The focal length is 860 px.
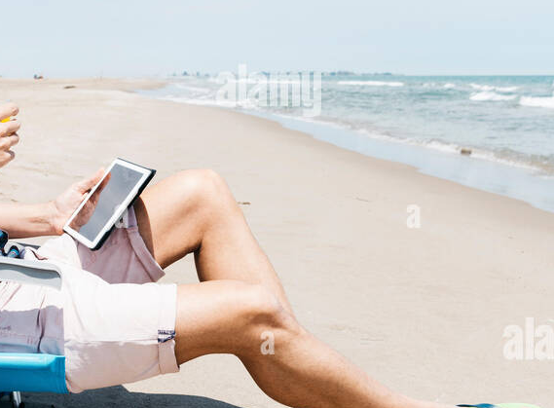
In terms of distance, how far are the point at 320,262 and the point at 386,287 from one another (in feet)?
2.04

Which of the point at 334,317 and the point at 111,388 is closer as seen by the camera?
the point at 111,388

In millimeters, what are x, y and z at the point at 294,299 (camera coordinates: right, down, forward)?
(93, 505, 4633)

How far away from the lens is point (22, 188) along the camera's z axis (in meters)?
7.40

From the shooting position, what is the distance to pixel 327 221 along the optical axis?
22.4 ft

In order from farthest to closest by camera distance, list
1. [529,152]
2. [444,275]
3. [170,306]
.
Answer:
[529,152] → [444,275] → [170,306]

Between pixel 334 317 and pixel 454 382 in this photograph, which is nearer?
pixel 454 382

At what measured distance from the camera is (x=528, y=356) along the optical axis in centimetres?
394

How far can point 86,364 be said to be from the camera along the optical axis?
2404mm

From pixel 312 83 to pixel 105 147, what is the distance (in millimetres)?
56234

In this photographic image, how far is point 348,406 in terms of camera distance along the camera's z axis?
2.68m

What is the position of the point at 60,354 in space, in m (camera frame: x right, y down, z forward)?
(-0.60, 0.42, 2.42)

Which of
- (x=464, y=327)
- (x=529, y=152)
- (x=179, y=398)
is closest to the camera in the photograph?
(x=179, y=398)

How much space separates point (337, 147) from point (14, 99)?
14.1 meters

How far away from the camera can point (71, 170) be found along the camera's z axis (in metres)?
8.75

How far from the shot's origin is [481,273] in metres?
5.45

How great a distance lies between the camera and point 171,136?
13.7m

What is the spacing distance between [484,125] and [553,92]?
25.0 meters

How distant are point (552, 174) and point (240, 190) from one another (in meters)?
5.12

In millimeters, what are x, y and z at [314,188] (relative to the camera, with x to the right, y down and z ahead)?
(381, -161, 8635)

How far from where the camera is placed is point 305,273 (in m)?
5.17

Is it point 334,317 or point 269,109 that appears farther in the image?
point 269,109

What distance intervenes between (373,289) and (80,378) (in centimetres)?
270
